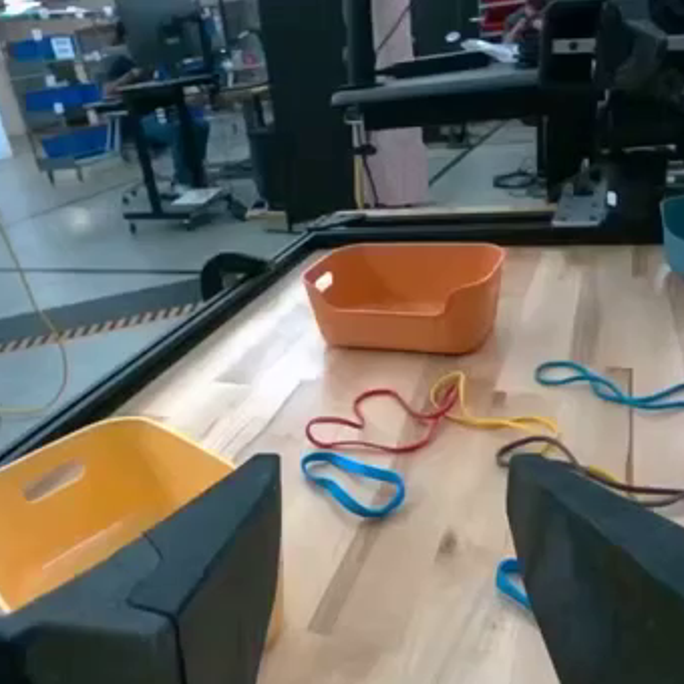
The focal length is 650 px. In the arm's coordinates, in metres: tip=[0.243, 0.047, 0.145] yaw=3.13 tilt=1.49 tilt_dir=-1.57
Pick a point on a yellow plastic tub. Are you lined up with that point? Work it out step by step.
Yellow plastic tub: pixel (61, 507)
Spot straight below the gripper: below the image
Offset right in the image ≈ -0.173 m
Offset up in the image ≈ 0.187 m
Image right, in the arm's axes = (cos(yaw), sin(yaw)) = (cos(3.13), sin(3.13)) = (-1.000, 0.012)
Image up, in the arm's axes = (-sin(yaw), cos(yaw)) = (-0.012, -1.000)
Move = offset right × image right + offset up × image up = -0.173 × (-1.000, 0.012) + 0.187 × (-0.012, -1.000) = (0.171, -0.189) m
Goal = tip + move = (0.243, 0.047) + (0.171, -0.189) = (0.414, -0.142) m
Length of the move = √(0.171² + (-0.189)²) = 0.255 m
Lined up (within 0.02 m)? 0.255 ≥ 0.02, so no
